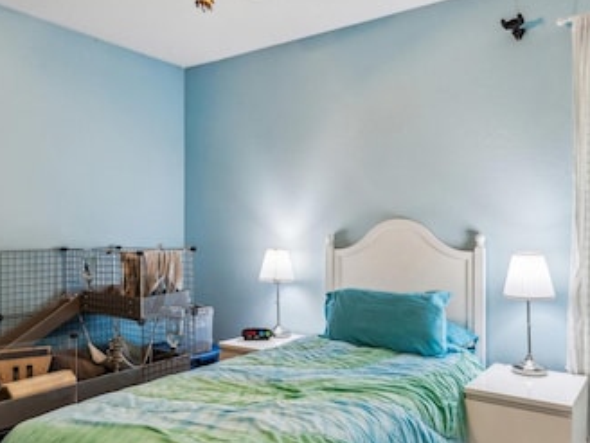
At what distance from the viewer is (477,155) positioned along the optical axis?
10.4 ft

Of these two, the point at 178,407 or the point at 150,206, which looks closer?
the point at 178,407

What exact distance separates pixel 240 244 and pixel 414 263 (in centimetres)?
154

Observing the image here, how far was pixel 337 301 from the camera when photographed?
10.5ft

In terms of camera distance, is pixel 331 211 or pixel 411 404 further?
pixel 331 211

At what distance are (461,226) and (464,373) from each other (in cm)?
93

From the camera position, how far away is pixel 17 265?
3439mm

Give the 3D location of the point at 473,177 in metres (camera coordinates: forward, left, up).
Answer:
(3.17, -1.07, 0.26)

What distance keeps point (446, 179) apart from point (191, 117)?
230cm

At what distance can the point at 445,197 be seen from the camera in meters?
3.27

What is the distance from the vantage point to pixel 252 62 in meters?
4.21

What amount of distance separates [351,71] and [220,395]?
2407 millimetres

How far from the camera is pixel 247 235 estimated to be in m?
4.24

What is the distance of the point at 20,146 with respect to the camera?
347cm

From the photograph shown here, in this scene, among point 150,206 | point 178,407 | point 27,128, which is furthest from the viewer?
point 150,206

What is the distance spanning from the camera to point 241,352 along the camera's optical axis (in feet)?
11.3

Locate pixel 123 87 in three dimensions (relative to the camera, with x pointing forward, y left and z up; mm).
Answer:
(4104, 1293, 1011)

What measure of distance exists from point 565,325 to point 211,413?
1.99 meters

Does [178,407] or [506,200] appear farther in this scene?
[506,200]

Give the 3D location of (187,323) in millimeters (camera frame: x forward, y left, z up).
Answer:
(3625, 717, -688)

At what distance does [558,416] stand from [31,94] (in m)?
3.51

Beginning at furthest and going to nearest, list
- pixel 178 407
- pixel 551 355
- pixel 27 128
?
pixel 27 128 > pixel 551 355 > pixel 178 407

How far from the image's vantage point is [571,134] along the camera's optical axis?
2.83 m
